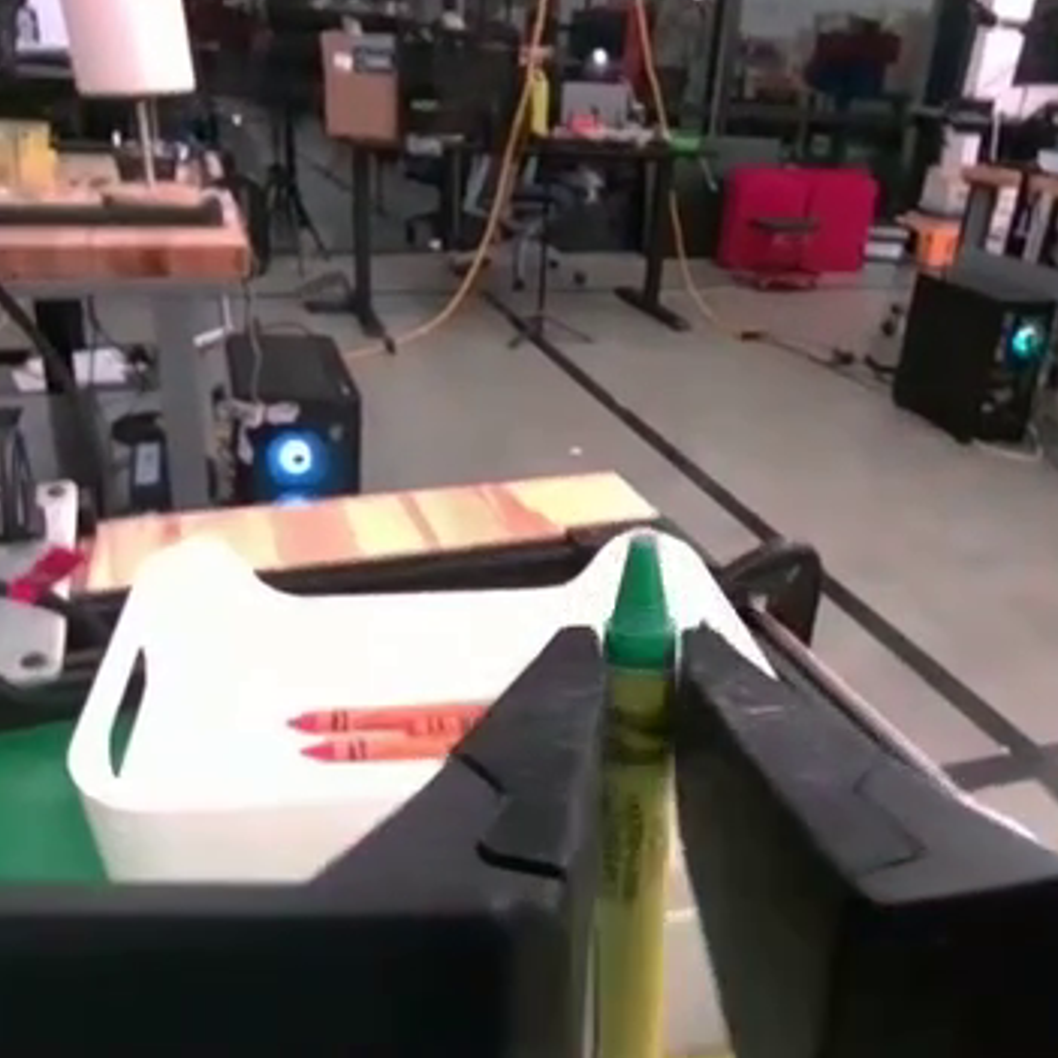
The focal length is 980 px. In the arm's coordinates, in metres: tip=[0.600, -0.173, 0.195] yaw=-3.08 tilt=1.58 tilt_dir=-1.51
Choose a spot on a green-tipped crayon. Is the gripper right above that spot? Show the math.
Green-tipped crayon: pixel (640, 706)
Spot straight below the gripper: (654, 683)
Error right in the picture ≈ -0.002 m
Error up in the picture ≈ -0.008 m
Picture right, in the arm's axes = (cos(yaw), sin(yaw)) = (cos(-3.08), sin(-3.08)) = (-0.998, -0.062)
Picture up, in the arm's axes = (-sin(yaw), cos(yaw)) = (0.062, -0.998)
Move = error right × picture right + error up × picture up = -0.002 × (-0.998, -0.062) + (-0.008) × (0.062, -0.998) = (0.002, 0.008) m
Target = tip + move = (0.600, -0.173) + (0.002, 0.008) = (0.602, -0.165) m
Length of the move = √(0.002² + 0.008²) = 0.008 m
Lined up (within 0.02 m)? 0.008 < 0.02, so yes
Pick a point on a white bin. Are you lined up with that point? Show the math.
White bin: pixel (251, 733)
Spot straight below the gripper: (654, 683)
Error right in the picture ≈ -0.104 m
Error up in the picture ≈ 0.182 m (measured in the arm's xy plane; from this camera angle, the point appears below the landing spot)
Picture right, in the arm's axes = (cos(yaw), sin(yaw)) = (cos(-3.08), sin(-3.08)) = (-0.998, -0.062)
Picture up, in the arm's axes = (-sin(yaw), cos(yaw)) = (0.062, -0.998)
Move = error right × picture right + error up × picture up = -0.104 × (-0.998, -0.062) + 0.182 × (0.062, -0.998) = (0.115, -0.175) m
Target = tip + move = (0.600, -0.173) + (0.115, -0.175) = (0.715, -0.348) m
Length of the move = √(0.115² + (-0.175)²) = 0.209 m
Lined up (within 0.02 m)? 0.209 ≥ 0.02, so no
